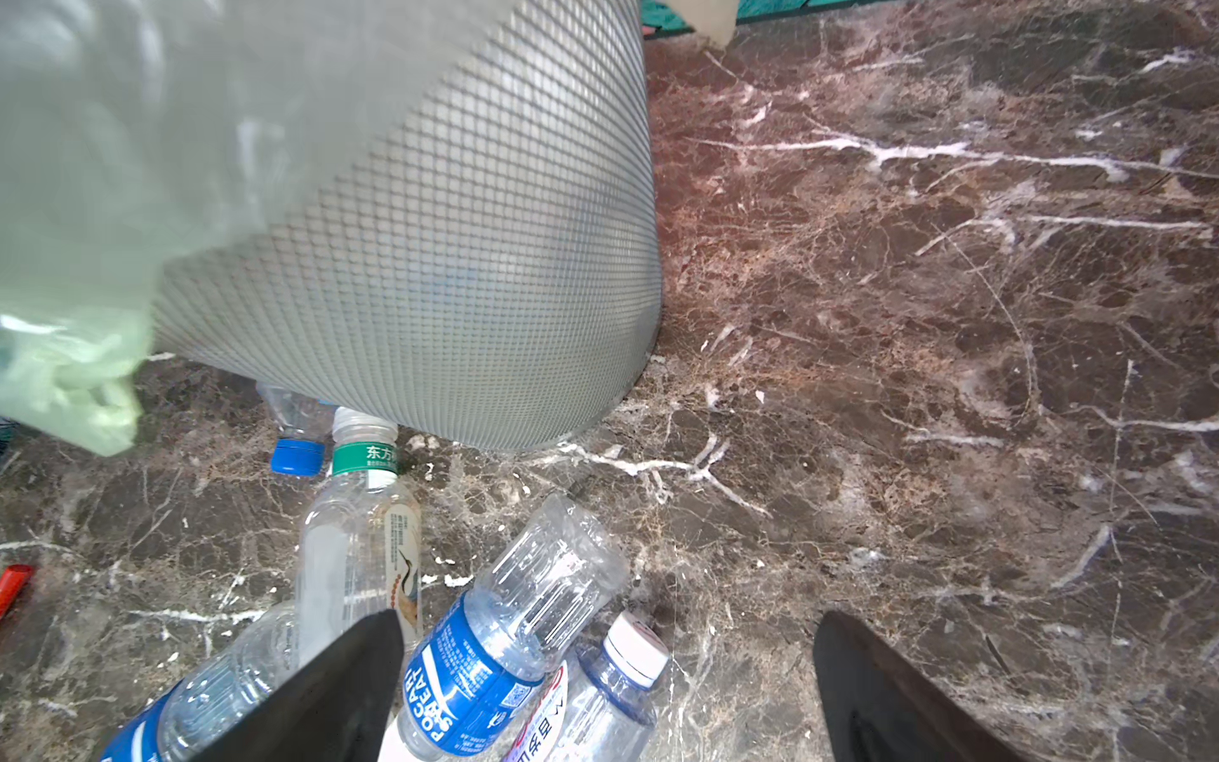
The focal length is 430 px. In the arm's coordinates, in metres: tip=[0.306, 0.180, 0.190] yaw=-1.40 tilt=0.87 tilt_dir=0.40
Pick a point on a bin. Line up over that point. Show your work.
Bin: at (429, 264)
Spot straight below the gripper: (678, 597)
Gap right in the image ≈ -0.044 m
Gap up in the image ≈ 0.089 m
Image right, in the arm's axes = (cos(yaw), sin(yaw)) = (cos(-1.40), sin(-1.40)) = (0.170, -0.985)
Image up, in the arm's axes = (-sin(yaw), cos(yaw)) = (0.985, 0.170)
Move = gap right × image right + gap up × image up = -0.044 × (0.170, -0.985) + 0.089 × (0.985, 0.170) = (0.080, 0.058) m
New position = tip + move = (0.306, 0.180) + (0.080, 0.058) = (0.386, 0.238) m
Length of the move = √(0.080² + 0.058²) = 0.099 m
Lined up before the move (within 0.02 m)? 0.099 ≥ 0.02, so no
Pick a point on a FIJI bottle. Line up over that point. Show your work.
FIJI bottle: at (299, 454)
Spot straight below the gripper: (678, 597)
Gap right in the image ≈ -0.257 m
Gap up in the image ≈ 0.087 m
Image right, in the arm's axes = (cos(yaw), sin(yaw)) = (cos(-1.40), sin(-1.40)) = (0.170, -0.985)
Image up, in the arm's axes = (-sin(yaw), cos(yaw)) = (0.985, 0.170)
Move = gap right × image right + gap up × image up = -0.257 × (0.170, -0.985) + 0.087 × (0.985, 0.170) = (0.042, 0.268) m
New position = tip + move = (0.306, 0.180) + (0.042, 0.268) = (0.348, 0.448) m
Length of the move = √(0.042² + 0.268²) = 0.271 m
Lined up before the move (within 0.02 m)? 0.271 ≥ 0.02, so no
